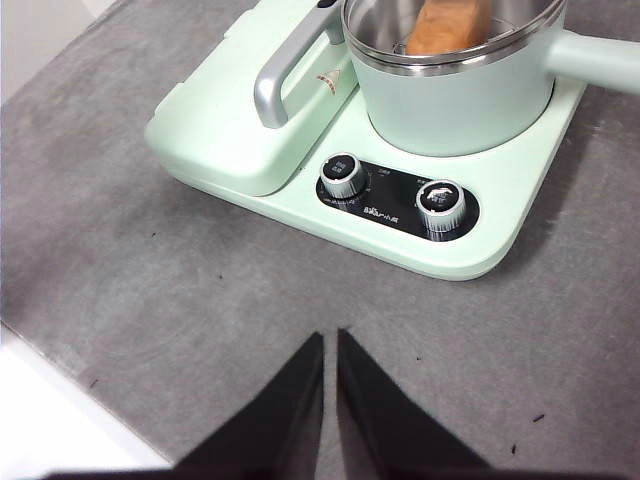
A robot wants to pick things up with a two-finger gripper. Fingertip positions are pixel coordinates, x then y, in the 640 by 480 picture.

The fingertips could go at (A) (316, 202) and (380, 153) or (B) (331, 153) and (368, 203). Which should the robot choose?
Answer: B

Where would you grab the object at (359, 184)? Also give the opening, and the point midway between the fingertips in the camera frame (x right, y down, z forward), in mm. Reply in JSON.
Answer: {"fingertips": [[331, 151], [359, 212]], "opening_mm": 73, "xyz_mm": [13, -48, 367]}

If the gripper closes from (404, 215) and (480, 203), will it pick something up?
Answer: Yes

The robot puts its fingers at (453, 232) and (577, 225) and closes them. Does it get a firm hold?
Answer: No

